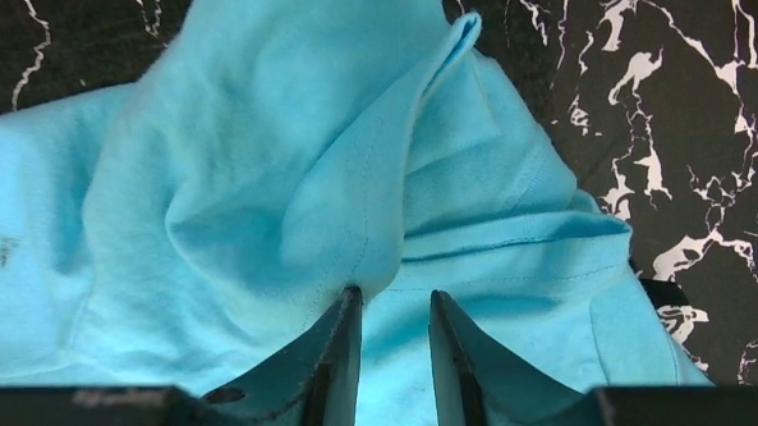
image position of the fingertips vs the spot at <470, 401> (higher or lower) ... higher
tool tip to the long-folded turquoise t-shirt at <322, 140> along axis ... 0.037 meters
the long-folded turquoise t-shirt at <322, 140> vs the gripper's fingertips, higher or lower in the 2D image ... higher
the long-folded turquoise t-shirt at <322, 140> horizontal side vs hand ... left
